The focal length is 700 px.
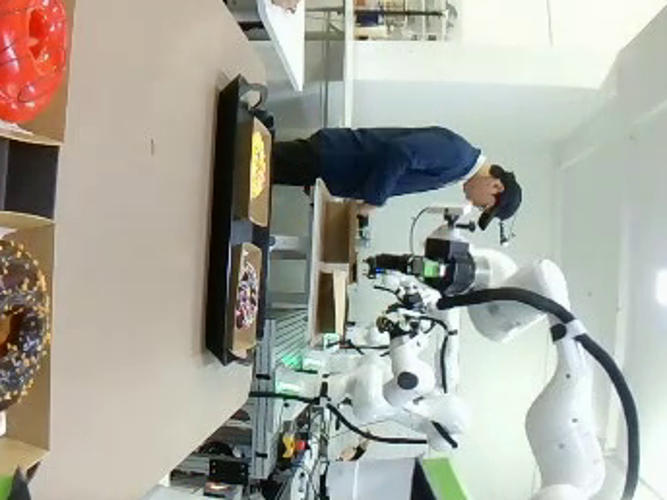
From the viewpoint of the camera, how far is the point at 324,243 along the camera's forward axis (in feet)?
9.075

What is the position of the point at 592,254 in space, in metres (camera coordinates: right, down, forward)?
(1.736, 0.032, 4.505)

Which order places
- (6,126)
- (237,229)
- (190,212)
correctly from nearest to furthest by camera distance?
(6,126) → (190,212) → (237,229)

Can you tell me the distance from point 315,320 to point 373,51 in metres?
2.314

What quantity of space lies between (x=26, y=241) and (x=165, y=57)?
0.396 m

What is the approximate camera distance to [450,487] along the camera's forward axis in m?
0.124

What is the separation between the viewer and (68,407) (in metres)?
0.510

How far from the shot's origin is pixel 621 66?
160.26 inches

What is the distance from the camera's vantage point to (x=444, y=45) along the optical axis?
435.8 centimetres

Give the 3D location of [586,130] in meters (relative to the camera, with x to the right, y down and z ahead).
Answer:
(1.727, -0.795, 4.532)

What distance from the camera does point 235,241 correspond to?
0.951 m

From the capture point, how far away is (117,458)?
0.610 m

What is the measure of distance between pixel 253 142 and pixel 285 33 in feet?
2.289

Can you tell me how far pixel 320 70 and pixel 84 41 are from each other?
3.969 metres

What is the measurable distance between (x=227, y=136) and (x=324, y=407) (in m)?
2.250

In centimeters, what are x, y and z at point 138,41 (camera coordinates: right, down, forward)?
(-18.5, -20.3, 64.2)

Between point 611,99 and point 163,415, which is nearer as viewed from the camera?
point 163,415

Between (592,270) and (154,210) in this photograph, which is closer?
(154,210)

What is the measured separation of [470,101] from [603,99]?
2.917 ft

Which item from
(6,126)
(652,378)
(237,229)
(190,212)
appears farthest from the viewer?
(652,378)

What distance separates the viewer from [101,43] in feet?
1.828

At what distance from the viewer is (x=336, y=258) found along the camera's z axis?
2758 mm

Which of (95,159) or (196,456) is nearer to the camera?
(95,159)
